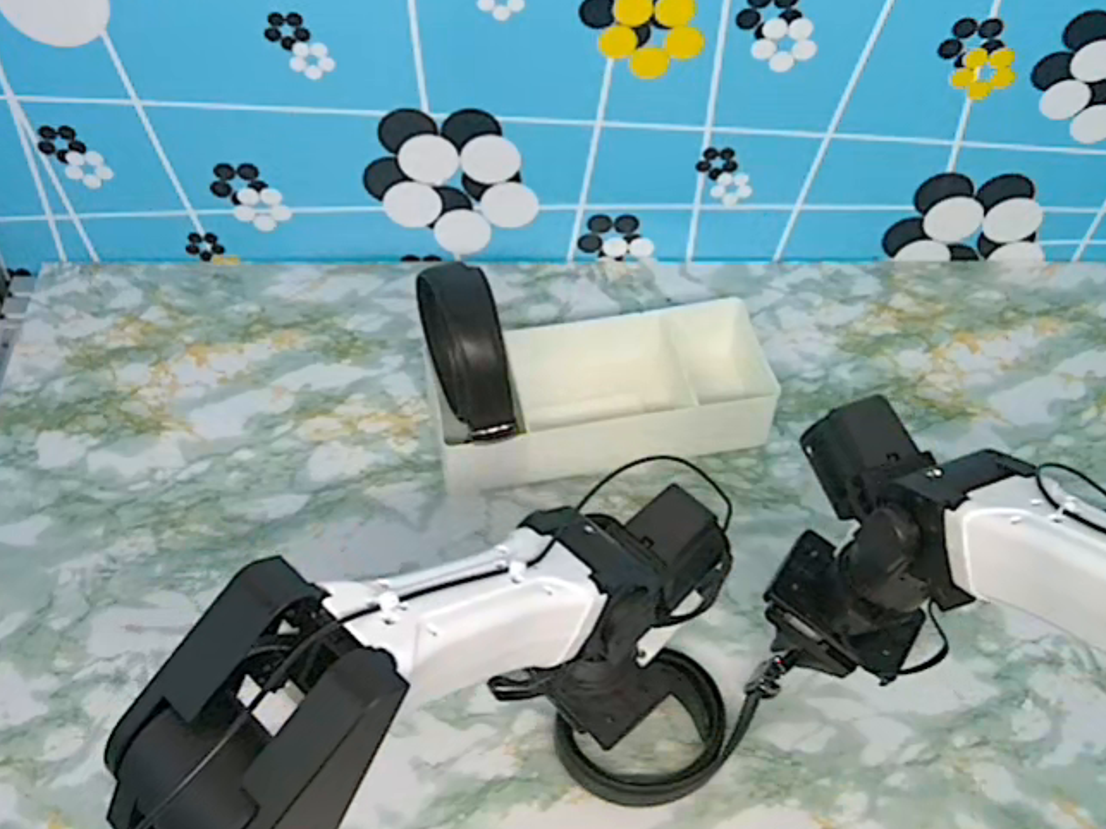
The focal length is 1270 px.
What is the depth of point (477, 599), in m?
0.62
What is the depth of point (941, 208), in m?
1.20
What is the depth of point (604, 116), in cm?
113.2
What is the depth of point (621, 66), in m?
1.09
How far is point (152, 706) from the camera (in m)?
0.55
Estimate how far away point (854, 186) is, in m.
1.19
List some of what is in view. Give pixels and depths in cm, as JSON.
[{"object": "long black leather belt", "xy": [473, 382], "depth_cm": 97.5}, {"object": "white compartment storage tray", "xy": [654, 387], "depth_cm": 113.5}]
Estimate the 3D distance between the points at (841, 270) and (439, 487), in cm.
46.8
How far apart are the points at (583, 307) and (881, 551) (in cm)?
54.7
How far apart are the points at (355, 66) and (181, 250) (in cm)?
28.2
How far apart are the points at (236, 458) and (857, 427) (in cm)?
55.4
